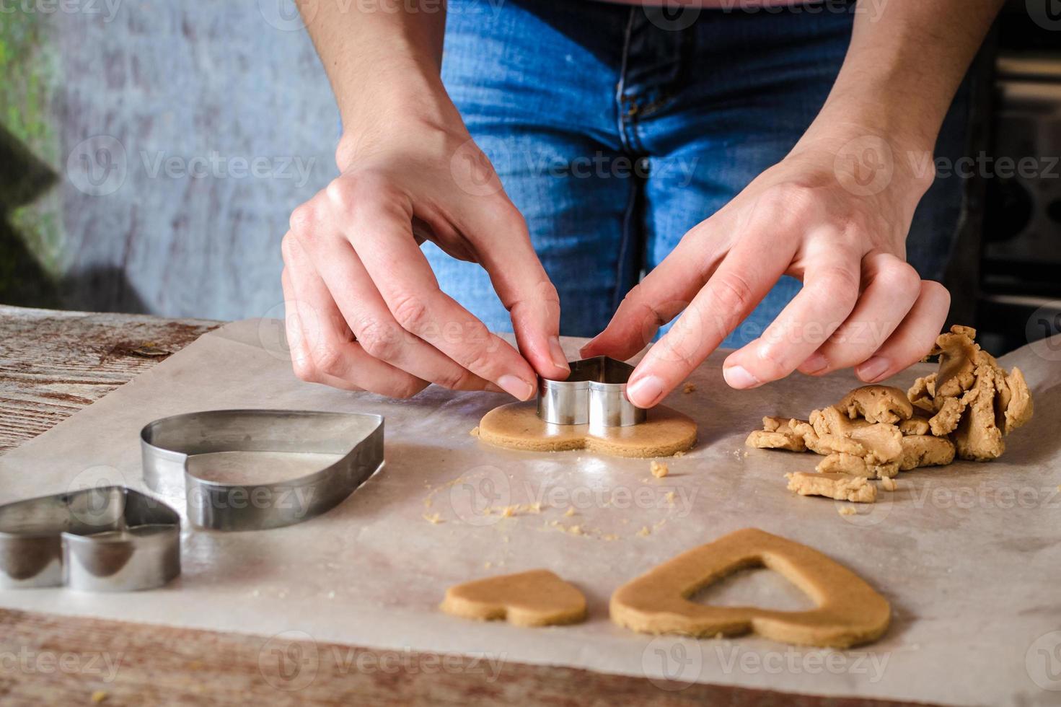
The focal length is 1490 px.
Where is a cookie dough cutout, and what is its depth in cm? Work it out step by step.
Location: (741, 551)
Opposite edges: (617, 589), (890, 606)
Span in pixels = √((890 − 617)² + (606 − 589)²) = 274 px
Real span ≈ 8.5 cm
Depth = focal length × real span ÷ span in pixels = 1490 × 8.5 ÷ 274 = 46.2 cm
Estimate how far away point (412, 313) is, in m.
0.575
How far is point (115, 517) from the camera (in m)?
0.495
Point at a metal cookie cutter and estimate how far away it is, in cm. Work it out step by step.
Location: (261, 437)
Opposite edges: (144, 470), (382, 457)
Span in pixels = √((382 − 144)² + (470 − 457)²) = 238 px
Real span ≈ 8.6 cm
Depth = focal length × real span ÷ span in pixels = 1490 × 8.6 ÷ 238 = 53.8 cm
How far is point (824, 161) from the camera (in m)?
0.624
